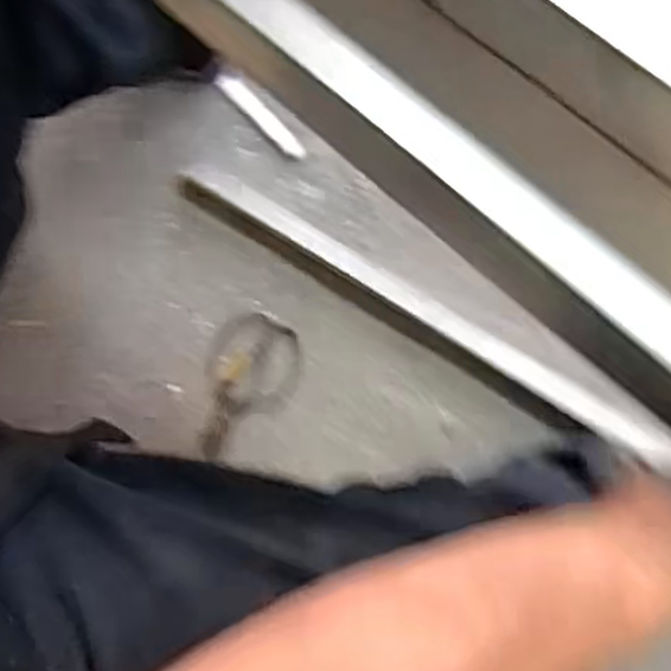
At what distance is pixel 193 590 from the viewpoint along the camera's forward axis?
0.446 metres

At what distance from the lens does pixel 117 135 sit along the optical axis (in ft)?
3.366

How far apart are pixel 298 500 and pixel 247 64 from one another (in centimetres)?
27.3

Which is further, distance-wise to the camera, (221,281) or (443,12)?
(221,281)

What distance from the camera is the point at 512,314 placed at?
946mm

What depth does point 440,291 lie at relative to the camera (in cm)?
96.3

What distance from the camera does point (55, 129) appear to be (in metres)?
1.019

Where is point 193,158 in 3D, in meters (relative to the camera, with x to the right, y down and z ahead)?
(-0.168, -0.210, 1.019)

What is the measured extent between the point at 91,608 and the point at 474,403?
554 millimetres

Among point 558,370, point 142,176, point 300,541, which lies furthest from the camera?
point 142,176

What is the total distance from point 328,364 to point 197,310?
160 millimetres

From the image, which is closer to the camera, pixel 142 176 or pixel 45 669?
pixel 45 669

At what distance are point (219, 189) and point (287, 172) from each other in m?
0.082

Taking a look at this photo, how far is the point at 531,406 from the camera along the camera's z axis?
2.990 ft

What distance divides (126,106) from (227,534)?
0.708 meters

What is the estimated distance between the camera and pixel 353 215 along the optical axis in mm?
998

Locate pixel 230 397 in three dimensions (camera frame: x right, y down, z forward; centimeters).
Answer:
(-11.2, 6.4, 95.5)

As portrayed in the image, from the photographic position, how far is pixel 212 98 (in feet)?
3.394

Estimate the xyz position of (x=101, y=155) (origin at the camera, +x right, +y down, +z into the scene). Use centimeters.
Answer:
(-27.8, -21.4, 102.2)

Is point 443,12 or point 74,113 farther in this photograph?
point 74,113

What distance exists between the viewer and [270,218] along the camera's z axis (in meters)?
1.003

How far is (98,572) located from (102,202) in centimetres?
63.6

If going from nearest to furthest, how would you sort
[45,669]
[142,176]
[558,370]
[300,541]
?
[45,669] < [300,541] < [558,370] < [142,176]
